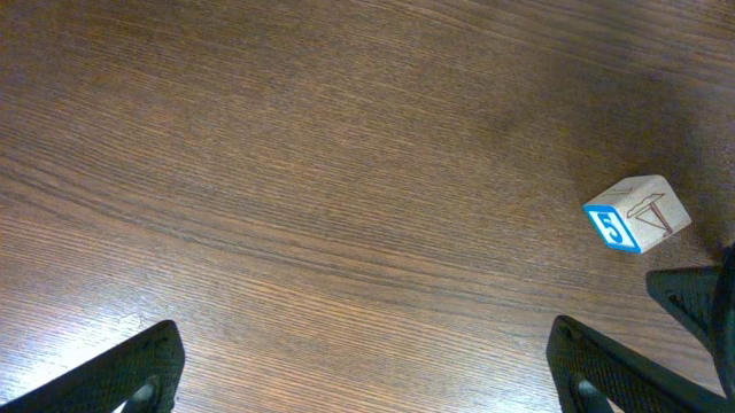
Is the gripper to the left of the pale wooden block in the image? yes
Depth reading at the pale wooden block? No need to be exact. roughly 19 cm
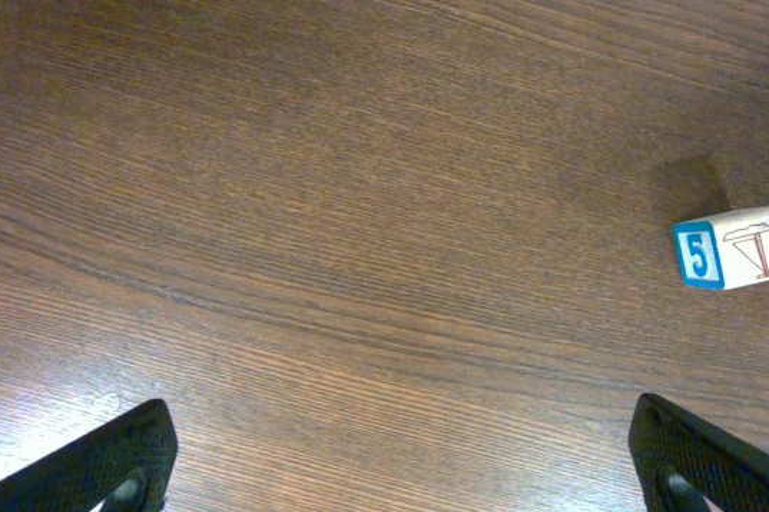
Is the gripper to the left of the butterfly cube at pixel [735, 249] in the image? yes
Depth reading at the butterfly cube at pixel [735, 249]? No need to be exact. roughly 19 cm
